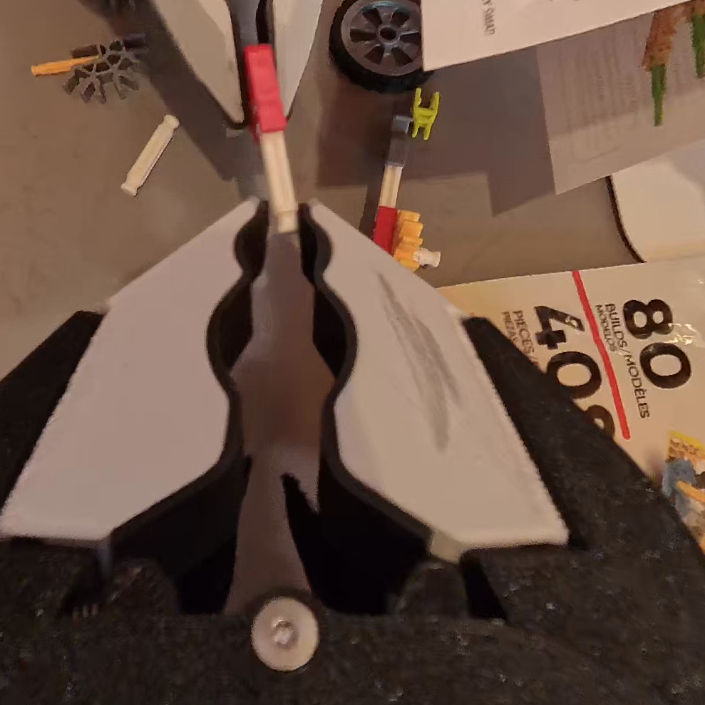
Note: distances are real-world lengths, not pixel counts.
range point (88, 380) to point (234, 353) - 3.0 cm
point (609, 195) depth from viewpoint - 22.8 cm
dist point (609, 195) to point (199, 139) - 15.9 cm
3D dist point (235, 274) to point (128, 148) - 12.6 cm
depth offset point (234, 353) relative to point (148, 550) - 4.0 cm
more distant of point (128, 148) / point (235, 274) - point (128, 148)
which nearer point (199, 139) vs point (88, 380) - point (88, 380)
